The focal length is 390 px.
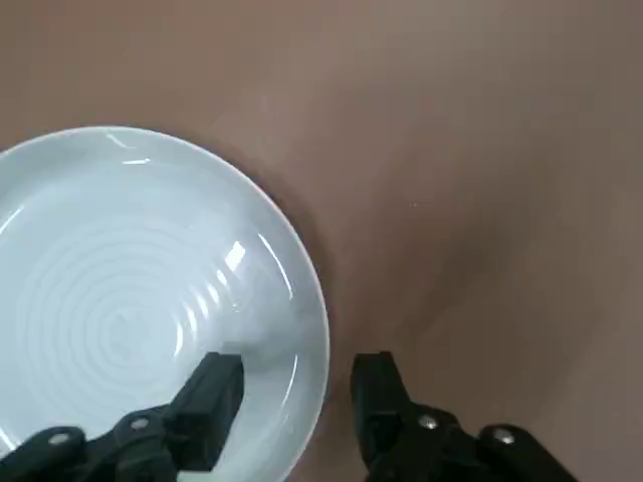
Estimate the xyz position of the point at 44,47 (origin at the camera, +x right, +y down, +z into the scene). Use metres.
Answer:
(-0.128, -0.090, 0.176)

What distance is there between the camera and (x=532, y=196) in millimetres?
176

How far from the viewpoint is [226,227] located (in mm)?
175

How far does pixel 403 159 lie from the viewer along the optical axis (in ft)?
0.58

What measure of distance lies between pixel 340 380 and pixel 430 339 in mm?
45

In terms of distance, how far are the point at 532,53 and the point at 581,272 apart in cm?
10.2

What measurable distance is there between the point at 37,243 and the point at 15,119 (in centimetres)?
5.8

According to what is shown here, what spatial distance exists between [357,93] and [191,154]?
0.256ft

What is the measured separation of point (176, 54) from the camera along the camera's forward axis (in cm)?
17.6

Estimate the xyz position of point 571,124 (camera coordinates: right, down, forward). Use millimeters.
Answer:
(111, -55, 174)

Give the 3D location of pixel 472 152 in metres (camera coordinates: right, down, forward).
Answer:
(0.067, -0.042, 0.175)

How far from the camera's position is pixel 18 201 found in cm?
17.4

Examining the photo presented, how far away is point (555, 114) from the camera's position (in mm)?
174

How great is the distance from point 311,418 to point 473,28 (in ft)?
0.61

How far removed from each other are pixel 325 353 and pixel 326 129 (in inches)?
3.92

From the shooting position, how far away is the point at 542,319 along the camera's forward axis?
0.18m

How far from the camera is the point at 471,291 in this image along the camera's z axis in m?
0.18

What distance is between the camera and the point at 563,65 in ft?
0.57
